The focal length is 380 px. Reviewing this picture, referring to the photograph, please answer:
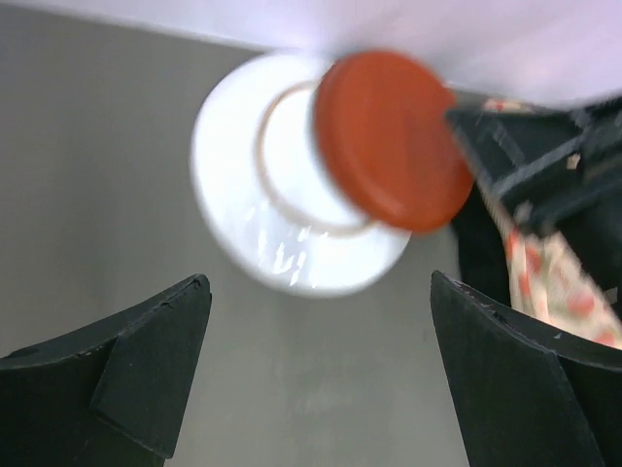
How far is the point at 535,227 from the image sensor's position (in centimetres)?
24.5

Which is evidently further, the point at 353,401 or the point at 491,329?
the point at 353,401

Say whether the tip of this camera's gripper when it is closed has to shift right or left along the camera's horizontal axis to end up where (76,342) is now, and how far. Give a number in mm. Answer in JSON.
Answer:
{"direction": "left", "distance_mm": 53}

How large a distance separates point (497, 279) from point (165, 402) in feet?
1.08

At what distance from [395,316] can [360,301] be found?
3.8cm

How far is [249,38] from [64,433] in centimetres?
32.0

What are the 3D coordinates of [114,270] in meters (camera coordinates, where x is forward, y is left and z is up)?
(0.256, 0.137, -0.025)

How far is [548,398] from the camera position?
0.233 ft

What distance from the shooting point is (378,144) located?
0.30m

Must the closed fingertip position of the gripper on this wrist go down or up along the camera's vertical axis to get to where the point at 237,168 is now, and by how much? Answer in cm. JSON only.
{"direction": "up", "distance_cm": 6.8}

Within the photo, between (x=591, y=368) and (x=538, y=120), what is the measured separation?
21.6 centimetres

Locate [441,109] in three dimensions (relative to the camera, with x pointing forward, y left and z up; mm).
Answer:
(336, -112, 111)

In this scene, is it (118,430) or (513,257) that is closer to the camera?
(118,430)

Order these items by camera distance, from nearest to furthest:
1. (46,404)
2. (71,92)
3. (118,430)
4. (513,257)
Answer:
1. (46,404)
2. (118,430)
3. (71,92)
4. (513,257)

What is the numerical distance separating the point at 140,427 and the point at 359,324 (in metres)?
0.24

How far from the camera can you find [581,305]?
1.102 feet

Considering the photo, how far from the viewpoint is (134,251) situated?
0.861 ft

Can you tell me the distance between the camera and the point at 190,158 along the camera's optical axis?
0.29 metres

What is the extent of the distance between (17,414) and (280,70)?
0.30m

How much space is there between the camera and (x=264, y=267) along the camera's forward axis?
292 mm

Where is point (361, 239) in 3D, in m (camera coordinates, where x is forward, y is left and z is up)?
(0.309, -0.037, -0.005)

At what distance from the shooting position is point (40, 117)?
0.827 ft

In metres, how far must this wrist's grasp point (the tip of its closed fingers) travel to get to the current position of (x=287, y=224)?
0.14

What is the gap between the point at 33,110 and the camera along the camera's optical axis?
251mm

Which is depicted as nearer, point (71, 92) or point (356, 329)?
point (71, 92)

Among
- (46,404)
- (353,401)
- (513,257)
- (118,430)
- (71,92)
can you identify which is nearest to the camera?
(46,404)

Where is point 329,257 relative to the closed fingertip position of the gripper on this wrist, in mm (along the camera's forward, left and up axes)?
(153, -10, 1)
